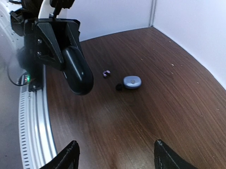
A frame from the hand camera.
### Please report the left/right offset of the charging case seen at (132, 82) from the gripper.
right 56 mm

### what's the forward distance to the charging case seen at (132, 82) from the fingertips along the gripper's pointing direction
299 mm

